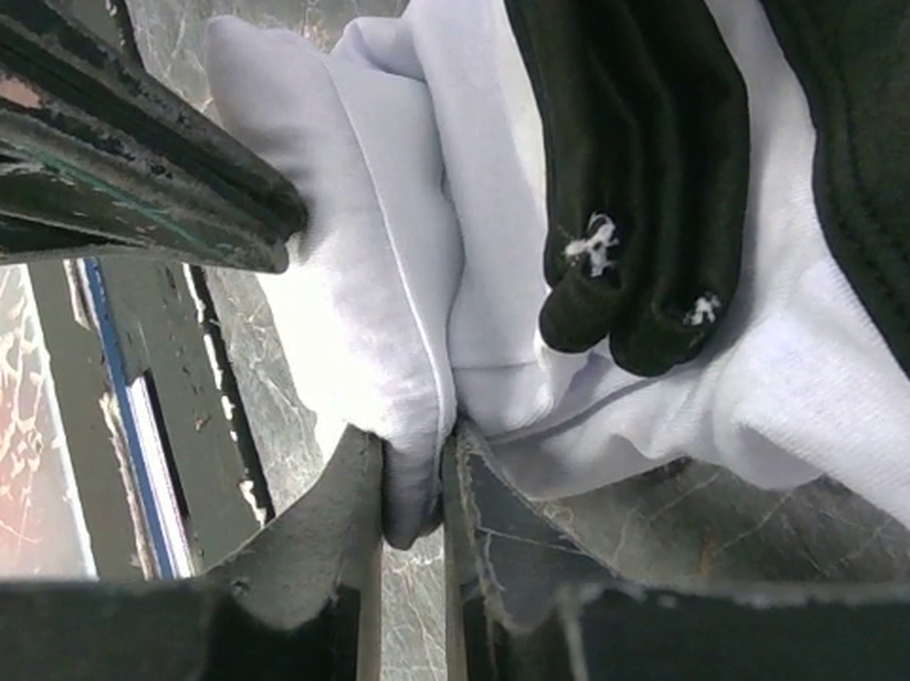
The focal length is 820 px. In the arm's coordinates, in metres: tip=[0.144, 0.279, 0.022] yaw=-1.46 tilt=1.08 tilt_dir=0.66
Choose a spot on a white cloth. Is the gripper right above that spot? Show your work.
White cloth: at (418, 359)
Where the gripper would land: (484, 423)
Error right in the image ≈ 0.017 m (measured parallel to the ground, though from here the point appears left of the landing spot)
Error up in the image ≈ 0.015 m
Image right, in the arm's axes = (cos(yaw), sin(yaw)) = (cos(-1.46), sin(-1.46)) = (0.111, -0.994)
Image up, in the arm's axes = (-sin(yaw), cos(yaw)) = (0.994, 0.111)
Move = error right × image right + error up × image up = 0.017 × (0.111, -0.994) + 0.015 × (0.994, 0.111) = (0.017, -0.015) m
Target = tip + move = (0.144, 0.279) + (0.017, -0.015) = (0.161, 0.264) m
Length of the move = √(0.017² + (-0.015)²) = 0.023 m
Lined up (within 0.02 m)? 0.023 ≥ 0.02, so no
